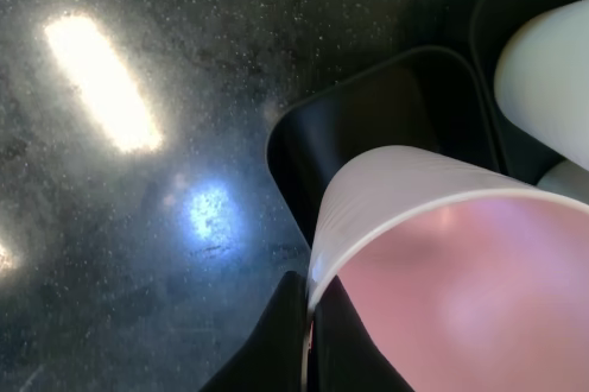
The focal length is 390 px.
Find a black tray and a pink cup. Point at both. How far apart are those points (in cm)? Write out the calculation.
Black tray: pixel (409, 105), depth: about 19.8 cm
Pink cup: pixel (501, 280), depth: about 13.6 cm
Offset across the image: about 7.6 cm
Depth offset = 19.8 - 13.6 = 6.2 cm
Total distance = sqrt(offset across the image^2 + depth offset^2) = sqrt(7.6^2 + 6.2^2) = 9.8 cm
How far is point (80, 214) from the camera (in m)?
0.204
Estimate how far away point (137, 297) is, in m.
0.223
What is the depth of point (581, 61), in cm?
13.0
